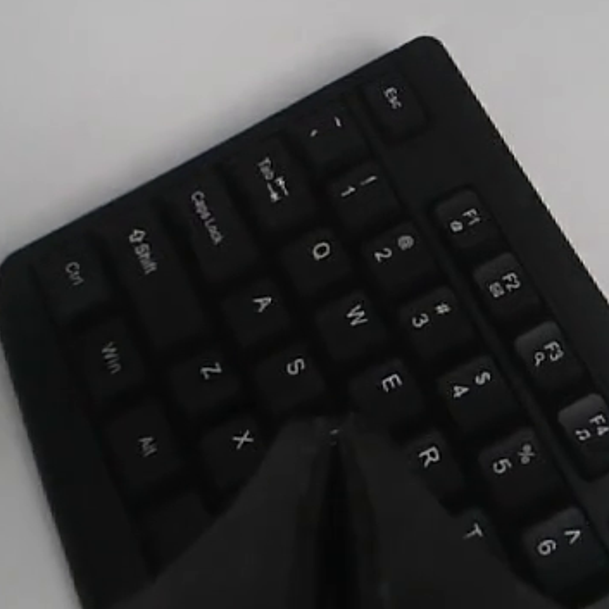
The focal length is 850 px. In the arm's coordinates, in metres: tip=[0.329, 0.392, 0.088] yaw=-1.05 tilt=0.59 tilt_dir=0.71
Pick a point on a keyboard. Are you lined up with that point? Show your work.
Keyboard: pixel (359, 254)
Where the gripper would land: (367, 504)
Offset right in the picture ~ -0.001 m
Offset up in the picture ~ 0.061 m
Picture right, in the arm's axes = (cos(yaw), sin(yaw)) = (cos(-1.05), sin(-1.05)) = (0.498, -0.867)
Picture up, in the arm's axes = (-sin(yaw), cos(yaw)) = (0.867, 0.498)
Move = offset right * picture right + offset up * picture up = -0.001 * (0.498, -0.867) + 0.061 * (0.867, 0.498) = (0.052, 0.031) m
Target = tip + move = (0.329, 0.392) + (0.052, 0.031) = (0.381, 0.423) m
Distance to move = sqrt(0.052**2 + 0.031**2) = 0.061 m
Lined up (within 0.02 m)? 0.061 >= 0.02, so no
